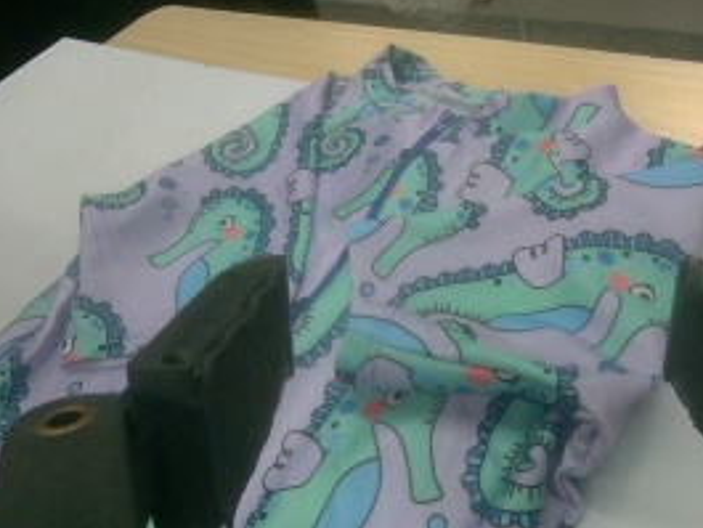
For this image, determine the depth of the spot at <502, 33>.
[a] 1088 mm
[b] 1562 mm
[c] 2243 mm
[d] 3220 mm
[b] 1562 mm

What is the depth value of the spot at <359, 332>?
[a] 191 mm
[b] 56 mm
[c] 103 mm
[a] 191 mm

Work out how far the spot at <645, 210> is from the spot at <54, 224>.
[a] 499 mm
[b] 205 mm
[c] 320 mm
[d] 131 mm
[c] 320 mm

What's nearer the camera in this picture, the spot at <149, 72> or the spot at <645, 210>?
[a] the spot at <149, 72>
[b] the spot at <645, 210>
[b] the spot at <645, 210>

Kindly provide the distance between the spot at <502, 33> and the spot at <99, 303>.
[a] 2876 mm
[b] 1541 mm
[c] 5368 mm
[b] 1541 mm

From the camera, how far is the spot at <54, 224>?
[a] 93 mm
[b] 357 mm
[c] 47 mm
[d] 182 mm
[b] 357 mm

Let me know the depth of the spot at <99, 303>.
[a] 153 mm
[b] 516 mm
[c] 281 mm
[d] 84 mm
[c] 281 mm

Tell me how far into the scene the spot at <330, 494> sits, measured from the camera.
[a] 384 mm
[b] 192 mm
[b] 192 mm

